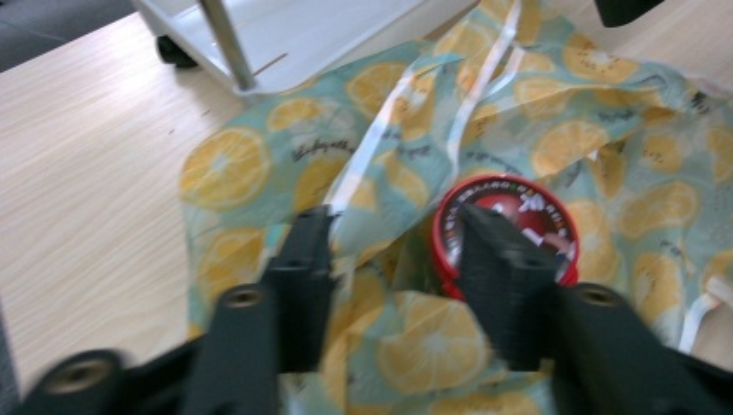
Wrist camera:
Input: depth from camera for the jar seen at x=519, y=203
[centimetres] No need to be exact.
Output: about 18 centimetres
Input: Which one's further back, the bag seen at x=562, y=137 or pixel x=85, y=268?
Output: pixel x=85, y=268
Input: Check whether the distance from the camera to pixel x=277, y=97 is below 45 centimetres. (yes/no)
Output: yes
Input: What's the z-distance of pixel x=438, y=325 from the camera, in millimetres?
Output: about 152 millimetres
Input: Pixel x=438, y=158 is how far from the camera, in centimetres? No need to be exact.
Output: about 19 centimetres
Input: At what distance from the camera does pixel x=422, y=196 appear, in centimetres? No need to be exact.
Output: about 19 centimetres
